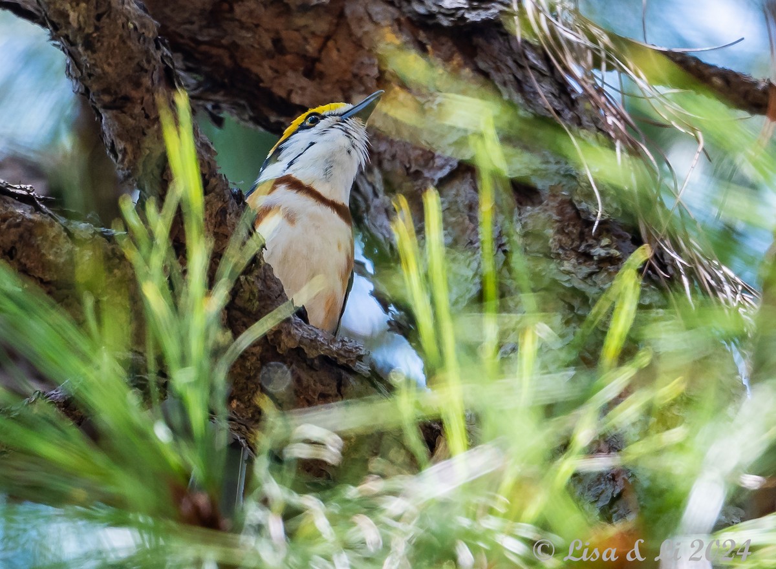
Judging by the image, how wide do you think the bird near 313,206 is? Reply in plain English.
Approximately 1.7 in.

